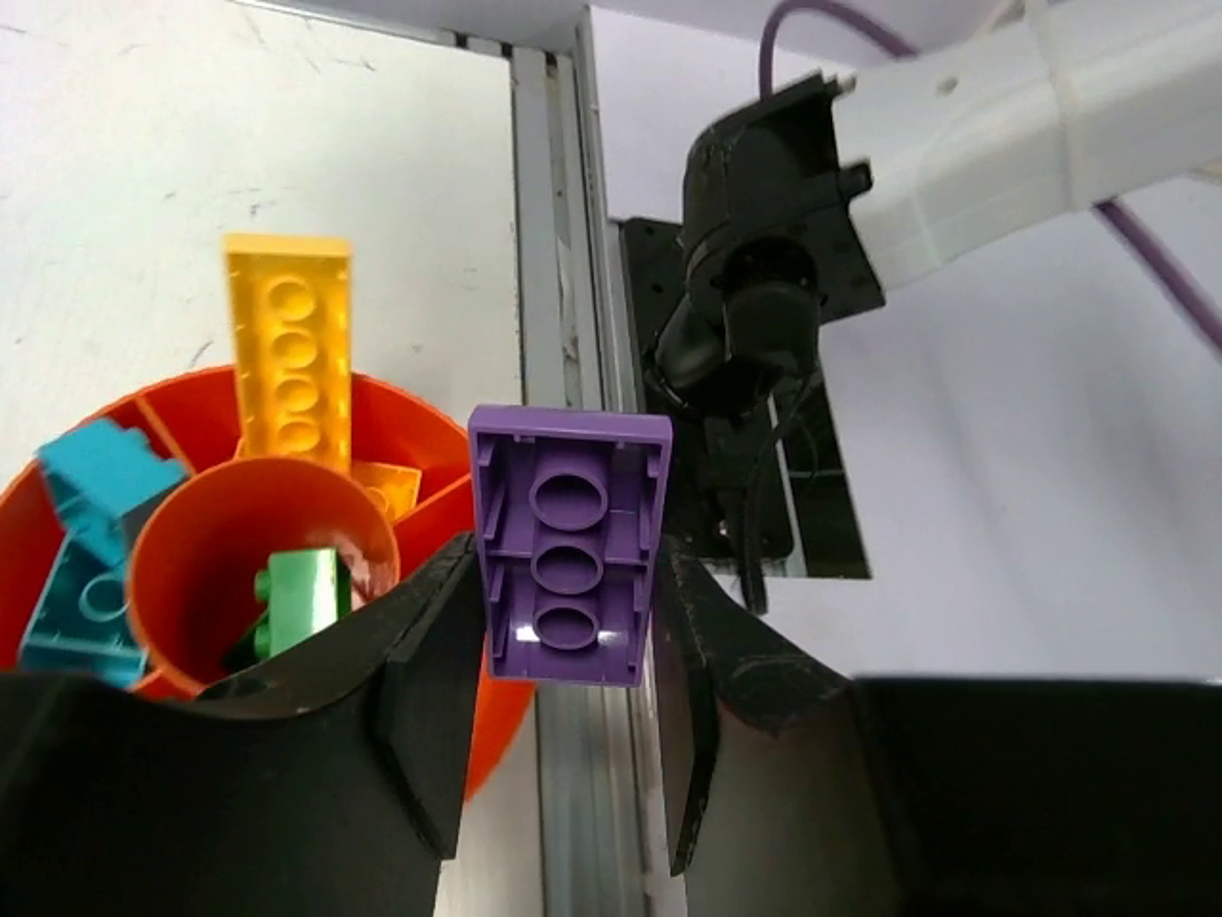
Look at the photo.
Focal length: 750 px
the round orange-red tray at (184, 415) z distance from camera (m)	0.23
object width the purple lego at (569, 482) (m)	0.03
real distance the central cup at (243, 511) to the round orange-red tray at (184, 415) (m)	0.04
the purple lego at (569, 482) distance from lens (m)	0.13
